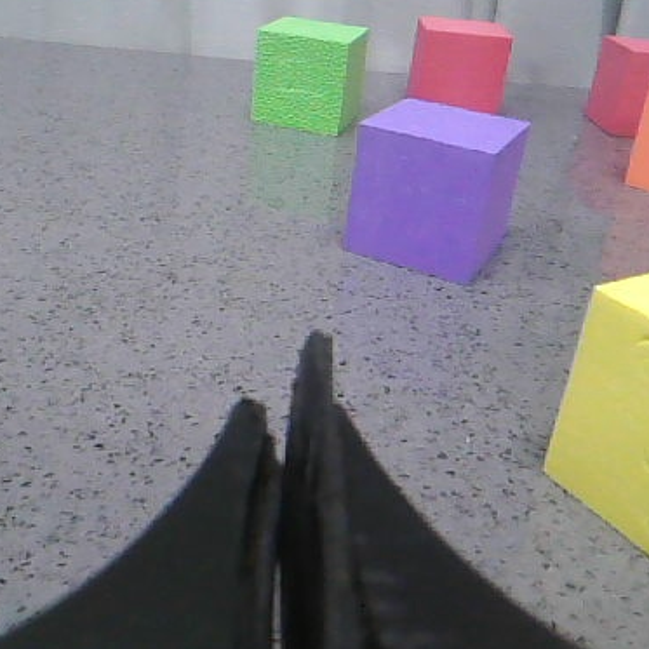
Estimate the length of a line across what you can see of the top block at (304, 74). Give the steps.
True span ≈ 7.3 cm
Edge pixels: (255, 69), (363, 81)
Span in the image = sqrt((363 - 255)^2 + (81 - 69)^2) = 109 px
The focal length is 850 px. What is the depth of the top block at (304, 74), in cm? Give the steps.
Distance from the camera = focal length * true span / span in the image = 850 * 7.3 / 109 = 56.9 cm
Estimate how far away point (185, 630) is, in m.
0.064
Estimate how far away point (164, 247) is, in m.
0.371
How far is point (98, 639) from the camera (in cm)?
6.2
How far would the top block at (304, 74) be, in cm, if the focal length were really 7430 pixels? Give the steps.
Distance from the camera = focal length * true span / span in the image = 7430 * 7.3 / 109 = 497.6 cm
